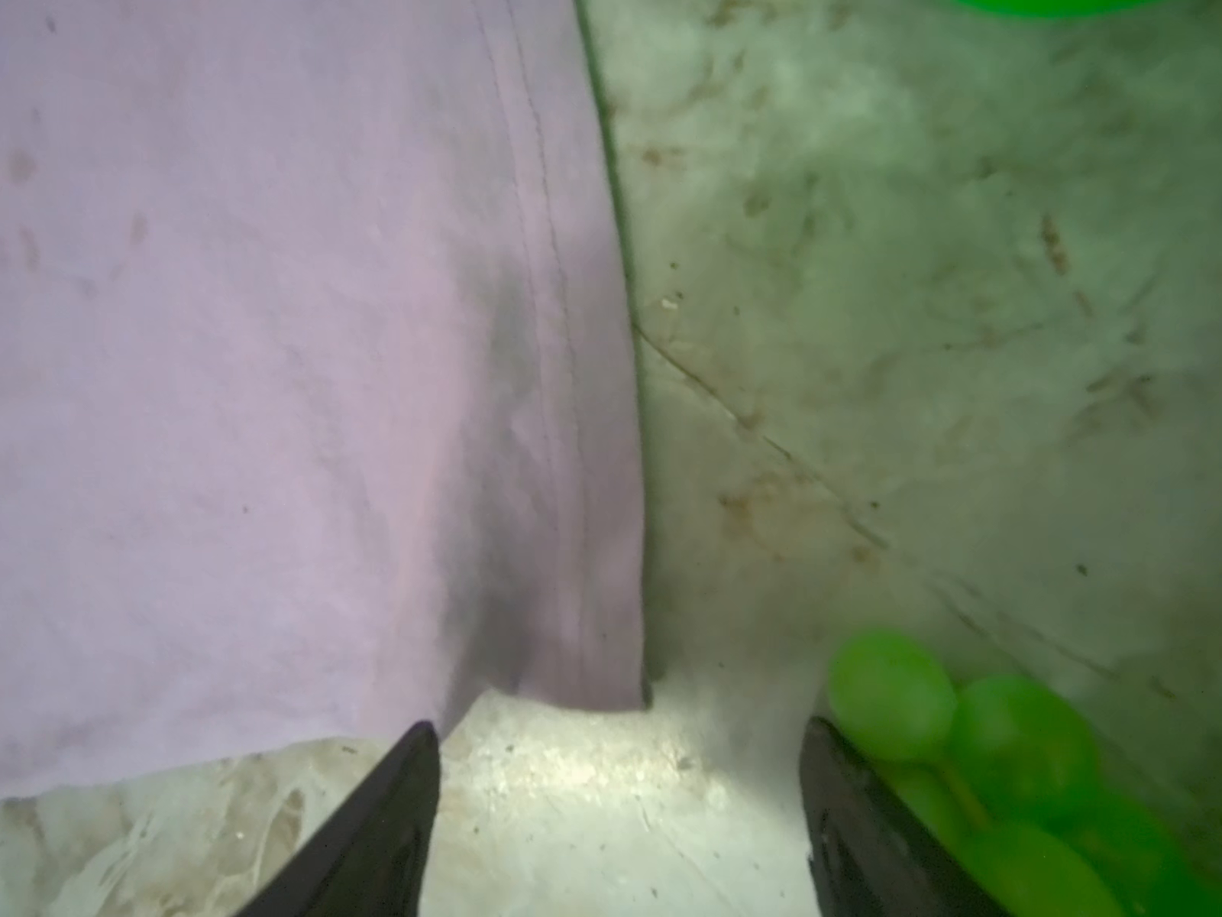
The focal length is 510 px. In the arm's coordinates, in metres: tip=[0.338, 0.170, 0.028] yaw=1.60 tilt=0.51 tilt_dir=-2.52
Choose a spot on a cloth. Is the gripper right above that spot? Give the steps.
Cloth: at (273, 475)
Where the gripper would land: (634, 712)
Error right in the image ≈ -0.086 m
Error up in the image ≈ 0.045 m
Image right, in the arm's axes = (cos(yaw), sin(yaw)) = (cos(1.60), sin(1.60)) = (-0.029, 1.000)
Image up, in the arm's axes = (-sin(yaw), cos(yaw)) = (-1.000, -0.029)
Move = error right × image right + error up × image up = -0.086 × (-0.029, 1.000) + 0.045 × (-1.000, -0.029) = (-0.043, -0.087) m
New position = tip + move = (0.338, 0.170) + (-0.043, -0.087) = (0.295, 0.083) m
Distance to move = √((-0.043)² + (-0.087)²) = 0.097 m
Lined up (within 0.02 m)? 0.097 ≥ 0.02, so no
